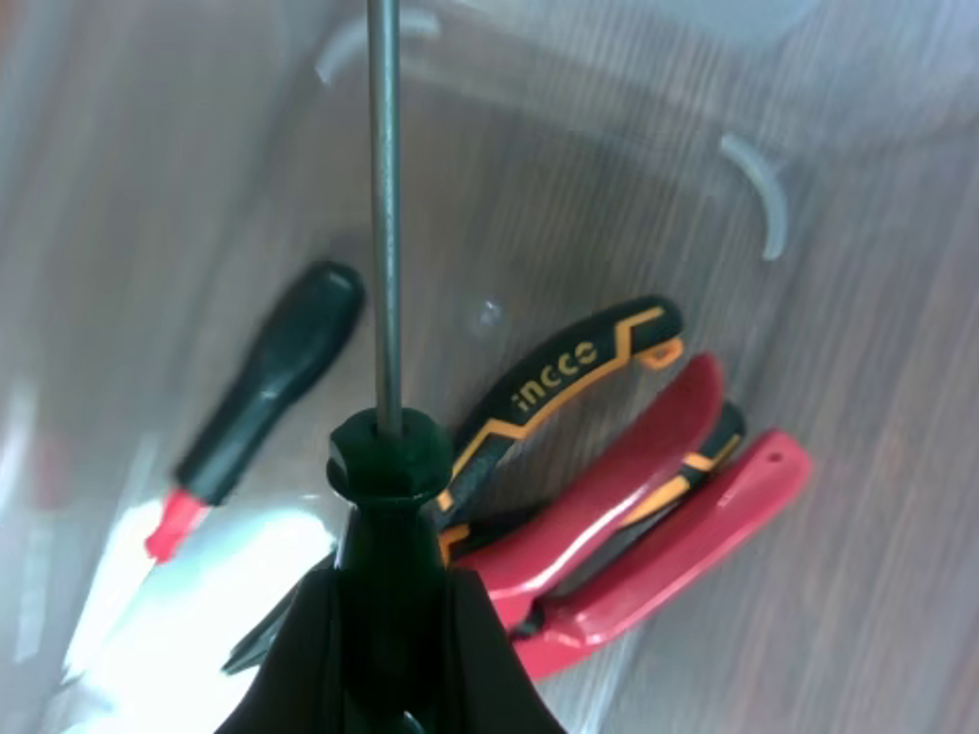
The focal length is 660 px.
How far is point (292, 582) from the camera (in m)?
0.20
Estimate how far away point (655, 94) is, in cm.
19.0
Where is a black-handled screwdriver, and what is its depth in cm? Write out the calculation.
Location: (306, 329)
Opposite edges: (145, 544), (352, 269)
Size in the image = sqrt((352 - 145)^2 + (544 - 269)^2) = 344 px
True size ≈ 10.0 cm
Depth = focal length * true size / size in the image = 660 * 10.0 / 344 = 19.2 cm
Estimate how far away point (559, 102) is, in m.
0.19
